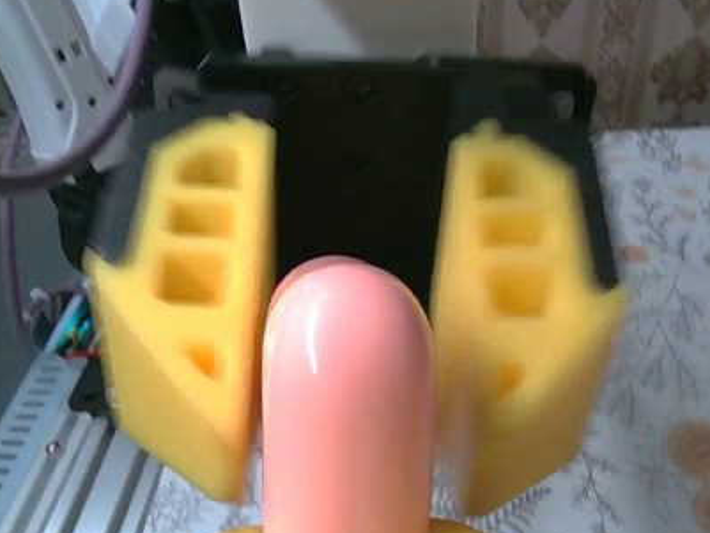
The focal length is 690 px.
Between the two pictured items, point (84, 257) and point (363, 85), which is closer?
point (363, 85)

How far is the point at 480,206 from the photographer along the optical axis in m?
0.115

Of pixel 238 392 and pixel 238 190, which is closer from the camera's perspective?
pixel 238 392

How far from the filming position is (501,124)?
128 millimetres

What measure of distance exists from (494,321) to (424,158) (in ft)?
0.191

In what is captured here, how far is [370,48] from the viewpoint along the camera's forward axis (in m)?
0.154

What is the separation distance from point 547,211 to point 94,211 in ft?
1.219

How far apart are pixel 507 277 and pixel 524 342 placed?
0.043 ft

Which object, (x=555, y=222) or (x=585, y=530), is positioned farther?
(x=585, y=530)

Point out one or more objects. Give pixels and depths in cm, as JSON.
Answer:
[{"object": "case", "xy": [349, 498], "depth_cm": 7.7}]

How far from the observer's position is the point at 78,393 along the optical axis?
46.6cm

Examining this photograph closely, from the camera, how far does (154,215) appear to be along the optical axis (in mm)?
109

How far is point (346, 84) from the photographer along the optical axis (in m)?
0.142

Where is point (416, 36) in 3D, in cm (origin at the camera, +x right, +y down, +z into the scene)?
(1.3, -5.0, 15.2)

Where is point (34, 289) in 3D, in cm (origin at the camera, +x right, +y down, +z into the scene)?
(-26.3, 1.9, 55.8)

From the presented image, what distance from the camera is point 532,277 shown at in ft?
0.350

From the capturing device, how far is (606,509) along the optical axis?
37.3 cm
